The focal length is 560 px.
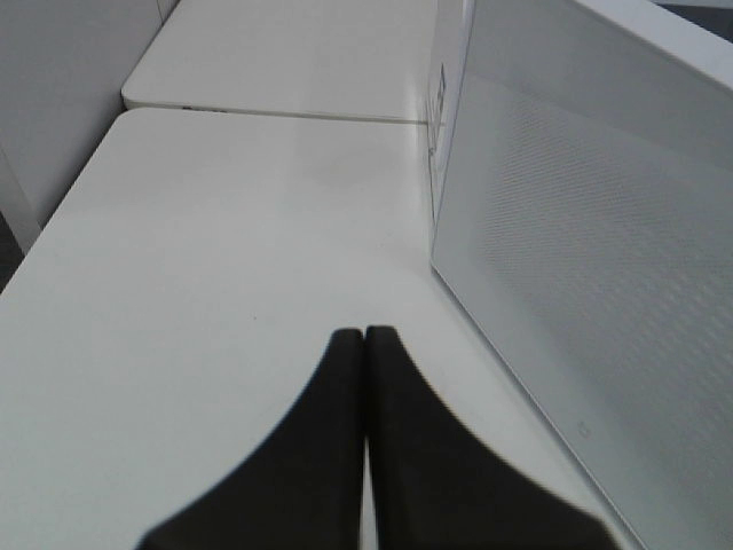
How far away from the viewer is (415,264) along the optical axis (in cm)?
48.0

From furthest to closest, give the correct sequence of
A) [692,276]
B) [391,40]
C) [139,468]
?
[391,40] → [139,468] → [692,276]

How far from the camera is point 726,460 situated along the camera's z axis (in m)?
0.25

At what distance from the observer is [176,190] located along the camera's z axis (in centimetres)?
54.1

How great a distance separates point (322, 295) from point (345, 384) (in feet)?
1.18

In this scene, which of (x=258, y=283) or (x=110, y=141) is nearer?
(x=258, y=283)

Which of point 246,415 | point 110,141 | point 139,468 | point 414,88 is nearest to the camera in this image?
point 139,468

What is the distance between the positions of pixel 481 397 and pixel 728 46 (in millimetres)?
253

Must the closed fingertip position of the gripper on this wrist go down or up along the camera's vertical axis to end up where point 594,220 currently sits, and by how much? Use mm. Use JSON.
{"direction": "up", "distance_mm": 46}

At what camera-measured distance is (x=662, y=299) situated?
0.858ft

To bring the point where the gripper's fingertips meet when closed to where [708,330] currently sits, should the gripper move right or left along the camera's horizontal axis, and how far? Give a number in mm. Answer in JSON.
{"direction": "right", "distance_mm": 147}

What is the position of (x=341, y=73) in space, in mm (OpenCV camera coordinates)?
(-28, -222, 714)

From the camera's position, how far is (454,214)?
0.41 m

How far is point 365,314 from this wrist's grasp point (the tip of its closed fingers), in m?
0.32

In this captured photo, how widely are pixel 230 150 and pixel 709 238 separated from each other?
1.528 feet

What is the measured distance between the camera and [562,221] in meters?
0.31

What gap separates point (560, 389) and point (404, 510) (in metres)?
0.32

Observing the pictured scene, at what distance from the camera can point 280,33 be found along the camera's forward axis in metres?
0.79

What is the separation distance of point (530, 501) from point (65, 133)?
1.943 ft

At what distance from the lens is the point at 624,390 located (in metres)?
0.30

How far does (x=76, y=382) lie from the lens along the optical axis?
15.26 inches

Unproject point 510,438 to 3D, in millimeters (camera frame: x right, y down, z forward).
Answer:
(94, 122, 367)

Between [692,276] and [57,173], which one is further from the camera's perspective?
[57,173]

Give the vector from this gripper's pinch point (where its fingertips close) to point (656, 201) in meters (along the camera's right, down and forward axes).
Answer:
(0.128, -0.053, 0.129)

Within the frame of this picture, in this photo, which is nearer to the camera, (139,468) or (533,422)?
(139,468)

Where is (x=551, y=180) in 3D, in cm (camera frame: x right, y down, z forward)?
(10.1, -3.7, 30.6)

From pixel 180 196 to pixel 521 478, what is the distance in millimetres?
510
